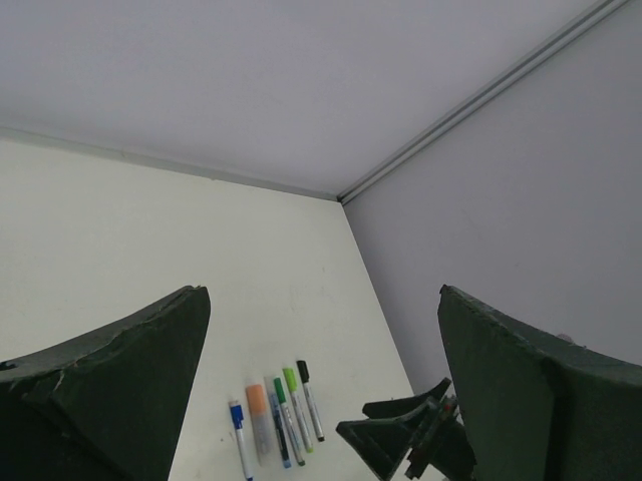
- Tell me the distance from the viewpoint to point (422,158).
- roughly 0.971 meters
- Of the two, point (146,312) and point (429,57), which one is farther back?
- point (429,57)
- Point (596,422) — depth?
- roughly 0.061 meters
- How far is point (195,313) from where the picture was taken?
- roughly 0.133 meters
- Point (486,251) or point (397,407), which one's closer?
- point (397,407)
